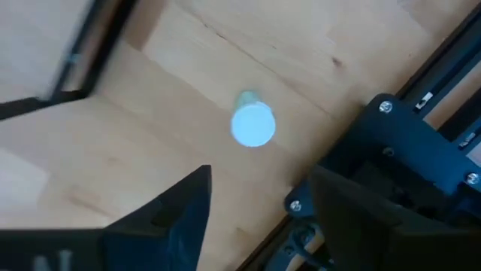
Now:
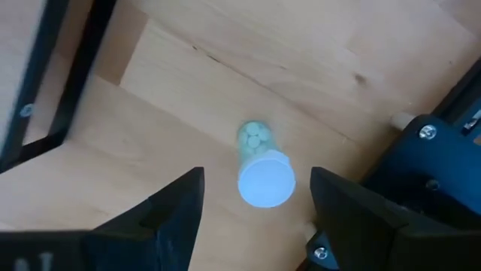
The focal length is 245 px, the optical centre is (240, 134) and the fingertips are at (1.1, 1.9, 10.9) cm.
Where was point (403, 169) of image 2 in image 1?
[366, 137]
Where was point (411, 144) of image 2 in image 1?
[372, 116]
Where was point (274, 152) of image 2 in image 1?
[262, 104]
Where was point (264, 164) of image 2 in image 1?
[253, 110]
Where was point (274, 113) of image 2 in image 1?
[266, 85]
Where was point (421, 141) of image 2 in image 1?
[380, 115]
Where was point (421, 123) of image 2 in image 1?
[380, 99]
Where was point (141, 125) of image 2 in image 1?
[156, 87]
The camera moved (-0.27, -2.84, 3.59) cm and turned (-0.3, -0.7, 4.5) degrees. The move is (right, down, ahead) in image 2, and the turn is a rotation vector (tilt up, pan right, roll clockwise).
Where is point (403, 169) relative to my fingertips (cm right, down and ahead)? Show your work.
Match in image 1: (366, 137)
Lens distortion: small
Without the rotation = (366, 137) rotated by (0.3, 0.7, -4.5) degrees = (370, 126)
Parallax in y = 126 - 169 = -43 px
Pixels from centre = 126 - 134 = -8 px
Depth = (focal length * move down - pixels from centre * move ahead) / parallax = (245 * (-2.84) - (-8) * 3.59) / (-43) = (-695.8 - (-28.72)) / (-43) = -667.08 / (-43) = 15.5 cm
Right of the camera: about 10.5 cm
Down from the camera: about 2.3 cm
From the fingertips = (right, down, depth) - fingertips = (10.5, 2.3, 15.5) - (1.1, 1.9, 10.9) = (9.4, 0.4, 4.6) cm
Between the fingers? no
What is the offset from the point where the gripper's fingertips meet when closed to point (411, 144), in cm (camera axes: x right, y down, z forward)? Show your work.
Match in image 1: (372, 116)
Lens distortion: small
Without the rotation = (372, 116) rotated by (0.3, 0.7, -4.5) degrees = (374, 104)
Parallax in y = 104 - 144 = -40 px
Pixels from centre = 104 - 134 = -30 px
Depth = (focal length * move down - pixels from centre * move ahead) / parallax = (245 * (-2.84) - (-30) * 3.59) / (-40) = (-695.8 - (-107.7)) / (-40) = -588.1 / (-40) = 14.7 cm
Right of the camera = (x - centre x) * depth / focal length = (411 - 240) * 14.7 / 245 = 10.3 cm
Down from the camera = (y - centre y) * depth / focal length = (144 - 134) * 14.7 / 245 = 0.6 cm
From the fingertips = (right, down, depth) - fingertips = (10.3, 0.6, 14.7) - (1.1, 1.9, 10.9) = (9.2, -1.3, 3.8) cm
Between the fingers? no
